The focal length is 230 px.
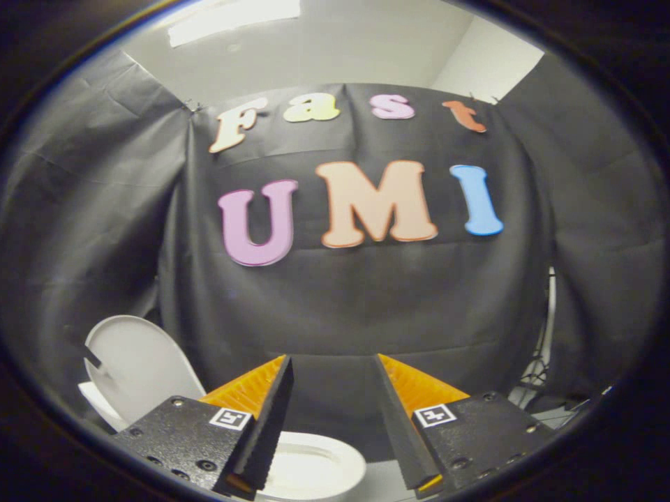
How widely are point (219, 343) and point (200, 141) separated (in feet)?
3.397

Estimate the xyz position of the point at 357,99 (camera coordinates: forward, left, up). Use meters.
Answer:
(0.830, -0.105, 0.835)

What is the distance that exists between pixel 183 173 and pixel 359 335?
3.348 feet

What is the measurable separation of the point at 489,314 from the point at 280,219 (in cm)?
81.4

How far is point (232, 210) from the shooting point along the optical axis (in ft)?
2.450

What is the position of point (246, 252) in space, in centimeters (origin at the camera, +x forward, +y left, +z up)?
(71.3, 29.5, -0.6)

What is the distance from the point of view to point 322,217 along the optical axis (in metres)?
0.712

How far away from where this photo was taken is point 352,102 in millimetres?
825

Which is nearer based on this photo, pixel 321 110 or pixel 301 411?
pixel 301 411

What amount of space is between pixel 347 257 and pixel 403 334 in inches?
12.85

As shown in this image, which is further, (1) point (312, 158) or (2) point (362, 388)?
(1) point (312, 158)

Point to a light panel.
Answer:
(234, 17)

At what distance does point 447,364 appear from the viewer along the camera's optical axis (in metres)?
0.586

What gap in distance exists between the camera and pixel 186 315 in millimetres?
640

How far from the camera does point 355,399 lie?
1.912 ft

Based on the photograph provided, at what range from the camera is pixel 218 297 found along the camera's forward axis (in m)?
0.688

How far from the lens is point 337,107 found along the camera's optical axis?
0.816 m
